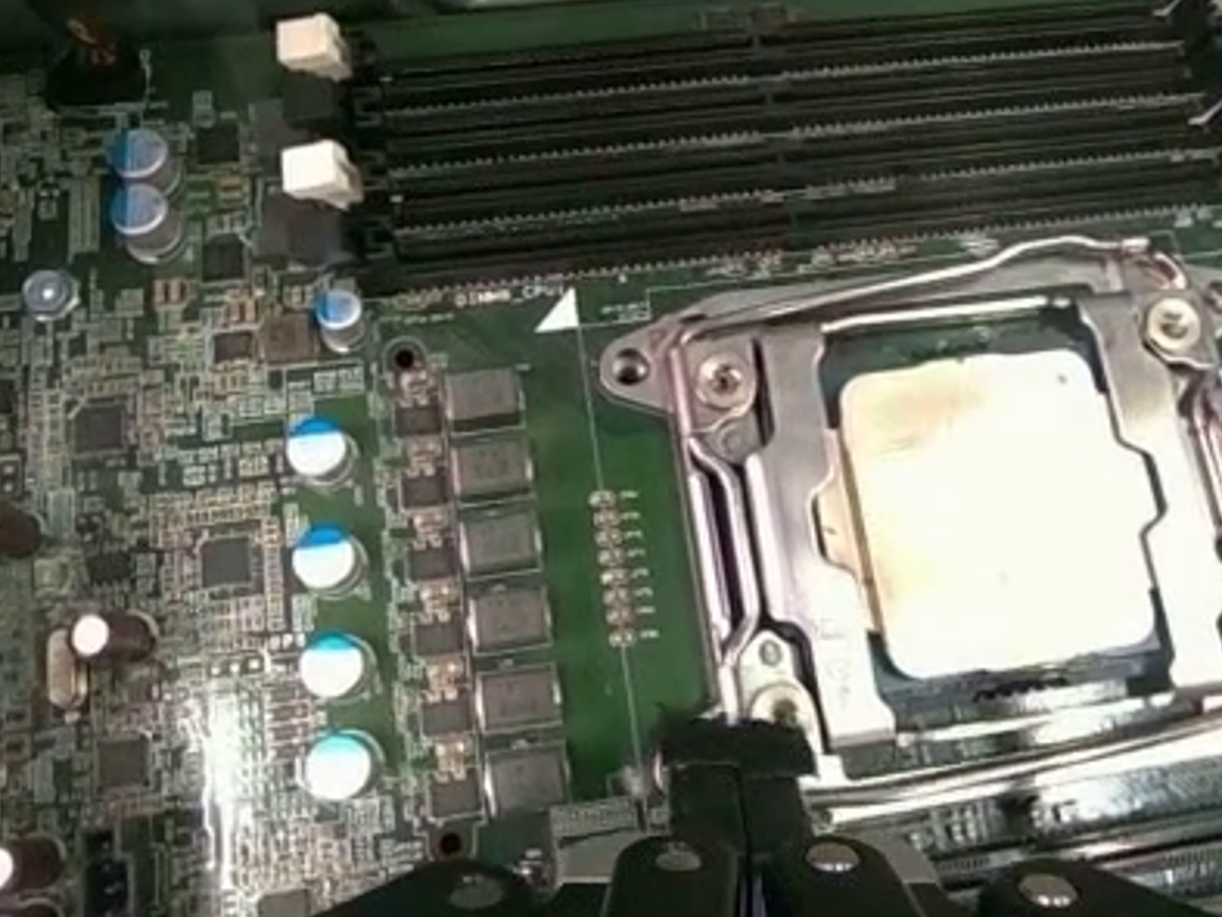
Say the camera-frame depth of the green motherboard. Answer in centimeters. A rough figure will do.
Approximately 18 cm.
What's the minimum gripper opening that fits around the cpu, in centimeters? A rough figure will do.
Approximately 5 cm.
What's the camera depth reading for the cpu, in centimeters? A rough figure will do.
Approximately 18 cm.
